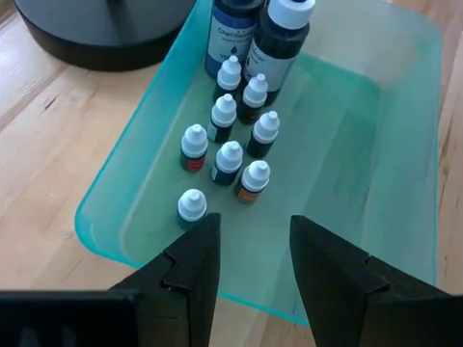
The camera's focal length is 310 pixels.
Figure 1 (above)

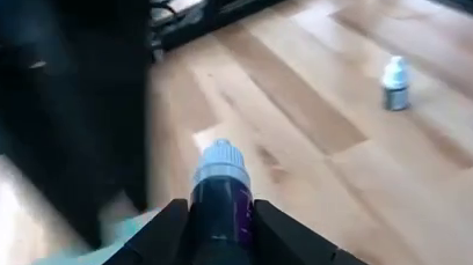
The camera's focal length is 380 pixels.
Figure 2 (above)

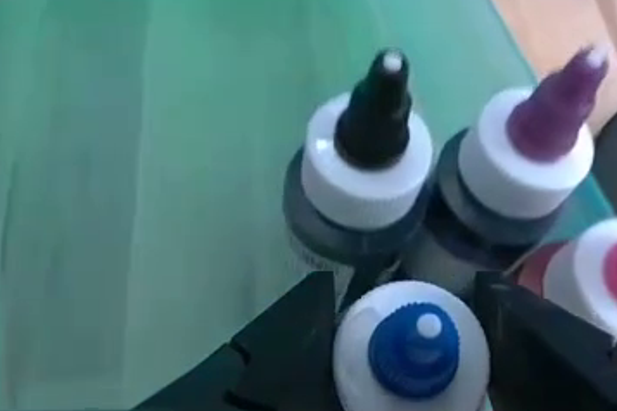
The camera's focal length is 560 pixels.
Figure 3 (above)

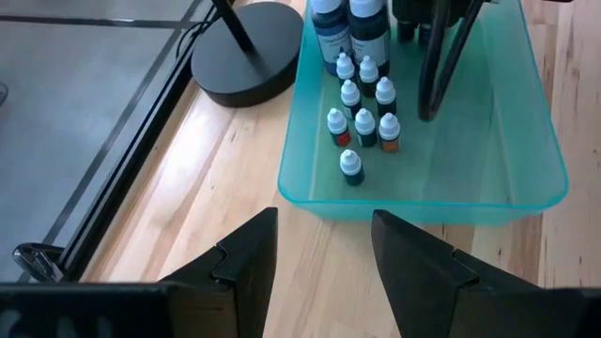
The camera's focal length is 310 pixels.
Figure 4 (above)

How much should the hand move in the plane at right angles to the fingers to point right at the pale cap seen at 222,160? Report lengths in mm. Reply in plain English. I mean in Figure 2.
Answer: The gripper is lined up with the pale cap seen at 222,160 once it moves 1 millimetre left and 15 millimetres up.
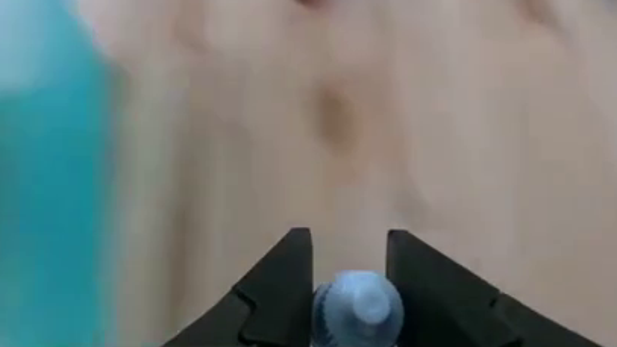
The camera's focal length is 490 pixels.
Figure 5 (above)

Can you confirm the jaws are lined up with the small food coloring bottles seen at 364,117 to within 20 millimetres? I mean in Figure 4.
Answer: no
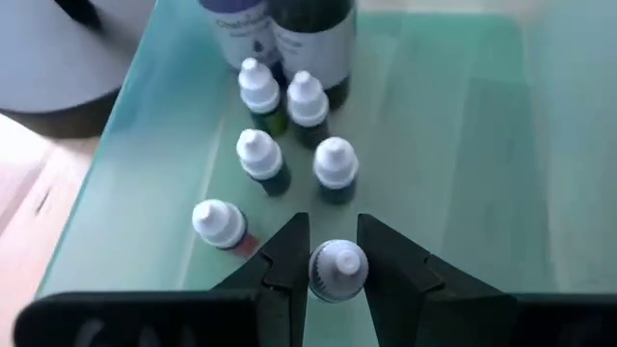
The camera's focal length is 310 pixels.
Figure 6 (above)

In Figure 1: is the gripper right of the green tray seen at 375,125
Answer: no
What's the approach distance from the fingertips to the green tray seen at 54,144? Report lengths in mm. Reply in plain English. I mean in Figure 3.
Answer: Ignoring sideways offset, the green tray seen at 54,144 is ahead of the fingertips along the gripper's axis by 111 millimetres.
